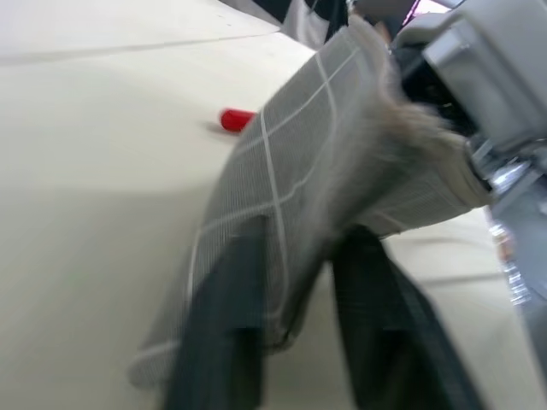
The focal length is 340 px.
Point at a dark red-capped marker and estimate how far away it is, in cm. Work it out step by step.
Position in the image: (234, 120)
Edges: (235, 131), (238, 110)
Size in pixels = sqrt((238 - 235)^2 + (131 - 110)^2) = 21 px
Actual size ≈ 1.7 cm
Distance = focal length * actual size / size in pixels = 340 * 1.7 / 21 = 27.5 cm
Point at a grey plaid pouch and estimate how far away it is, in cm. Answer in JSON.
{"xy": [306, 177], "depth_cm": 10.1}
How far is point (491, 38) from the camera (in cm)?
8.5
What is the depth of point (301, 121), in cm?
12.5
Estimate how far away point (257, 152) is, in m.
0.136
